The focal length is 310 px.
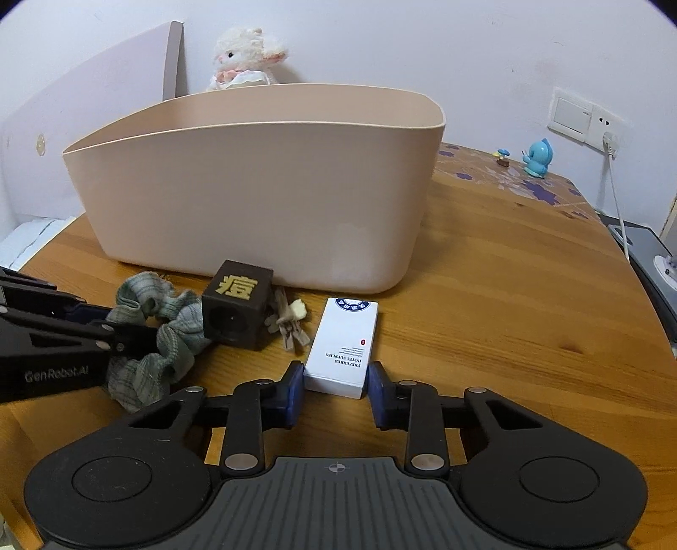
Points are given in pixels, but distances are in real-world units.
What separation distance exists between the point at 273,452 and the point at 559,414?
16.7cm

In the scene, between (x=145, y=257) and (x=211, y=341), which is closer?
(x=211, y=341)

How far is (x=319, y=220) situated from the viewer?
0.166 m

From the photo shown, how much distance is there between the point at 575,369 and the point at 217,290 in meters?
0.237

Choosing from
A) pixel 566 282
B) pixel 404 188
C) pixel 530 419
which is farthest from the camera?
pixel 566 282

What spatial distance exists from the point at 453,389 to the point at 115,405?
0.200 metres

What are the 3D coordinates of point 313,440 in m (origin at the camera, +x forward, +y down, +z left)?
(0.145, 0.071, 0.011)

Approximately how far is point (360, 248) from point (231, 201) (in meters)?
0.077

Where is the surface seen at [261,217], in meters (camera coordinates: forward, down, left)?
(0.169, -0.045, 0.041)

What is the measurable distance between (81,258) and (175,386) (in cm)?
22.3

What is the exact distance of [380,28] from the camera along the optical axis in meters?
0.412

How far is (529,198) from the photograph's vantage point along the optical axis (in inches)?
14.54

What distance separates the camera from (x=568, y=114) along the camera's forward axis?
39.4 centimetres

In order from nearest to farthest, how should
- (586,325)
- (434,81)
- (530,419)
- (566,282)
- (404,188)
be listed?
(530,419) < (404,188) < (586,325) < (566,282) < (434,81)

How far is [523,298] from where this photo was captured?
221 millimetres

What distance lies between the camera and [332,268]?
191 mm

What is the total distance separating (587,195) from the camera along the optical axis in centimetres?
47.8

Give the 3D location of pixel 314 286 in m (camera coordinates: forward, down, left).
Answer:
(0.207, -0.007, 0.014)

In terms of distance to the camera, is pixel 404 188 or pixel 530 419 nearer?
pixel 530 419

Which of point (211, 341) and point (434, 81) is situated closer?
point (211, 341)

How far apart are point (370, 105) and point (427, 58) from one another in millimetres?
304

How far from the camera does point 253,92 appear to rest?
0.288 metres

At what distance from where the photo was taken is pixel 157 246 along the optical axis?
20.3 cm
